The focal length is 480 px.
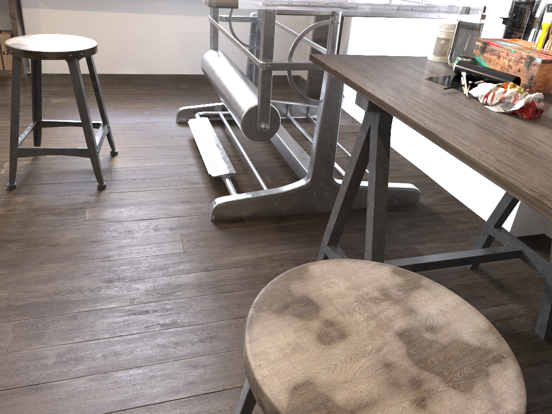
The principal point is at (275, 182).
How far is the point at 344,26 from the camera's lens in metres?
2.97

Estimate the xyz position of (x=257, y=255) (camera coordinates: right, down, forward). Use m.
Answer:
(-0.06, 0.24, 1.56)

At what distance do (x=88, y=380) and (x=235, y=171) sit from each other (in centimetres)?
101

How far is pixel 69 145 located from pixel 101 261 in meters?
0.94

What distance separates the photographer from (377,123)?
1.01 metres

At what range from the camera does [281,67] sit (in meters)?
1.58

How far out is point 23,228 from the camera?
158cm

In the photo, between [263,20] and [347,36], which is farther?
[347,36]

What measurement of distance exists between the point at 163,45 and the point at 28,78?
2.93ft

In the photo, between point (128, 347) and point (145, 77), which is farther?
point (145, 77)

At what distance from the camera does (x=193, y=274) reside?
56.9 inches

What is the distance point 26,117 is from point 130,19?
110 cm

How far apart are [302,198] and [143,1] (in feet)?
6.93

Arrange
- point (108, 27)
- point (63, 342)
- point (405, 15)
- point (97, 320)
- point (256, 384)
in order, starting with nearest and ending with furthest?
point (256, 384), point (63, 342), point (97, 320), point (405, 15), point (108, 27)

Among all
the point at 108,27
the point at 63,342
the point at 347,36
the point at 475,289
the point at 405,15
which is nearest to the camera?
the point at 63,342

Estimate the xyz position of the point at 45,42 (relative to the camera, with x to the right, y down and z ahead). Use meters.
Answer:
(-0.84, -0.51, 1.74)

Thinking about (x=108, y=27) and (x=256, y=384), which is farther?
(x=108, y=27)

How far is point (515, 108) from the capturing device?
0.90m

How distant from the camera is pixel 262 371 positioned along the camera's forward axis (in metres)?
0.50

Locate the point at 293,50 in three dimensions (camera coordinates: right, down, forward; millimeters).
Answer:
(58, -439, 1593)

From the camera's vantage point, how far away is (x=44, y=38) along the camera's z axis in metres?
1.81

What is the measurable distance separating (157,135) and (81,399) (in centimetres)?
155

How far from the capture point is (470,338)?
1.86 feet
